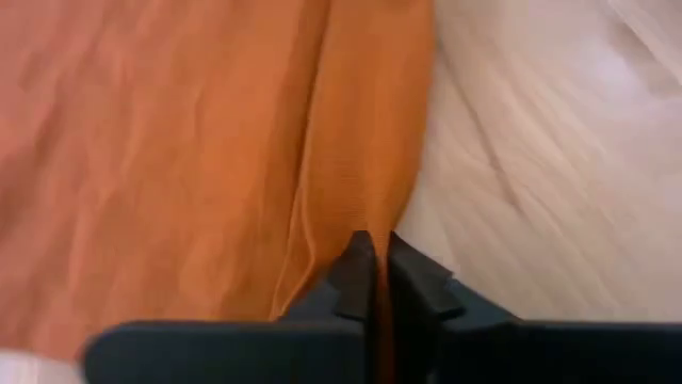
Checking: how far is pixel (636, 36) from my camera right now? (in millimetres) approximately 118 millimetres
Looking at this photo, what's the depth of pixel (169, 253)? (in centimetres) approximately 12.3 centimetres
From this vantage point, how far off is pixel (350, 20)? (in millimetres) approximately 138 millimetres
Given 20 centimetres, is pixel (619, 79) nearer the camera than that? yes
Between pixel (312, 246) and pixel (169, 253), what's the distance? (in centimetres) approximately 5.5 centimetres
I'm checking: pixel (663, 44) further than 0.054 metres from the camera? yes
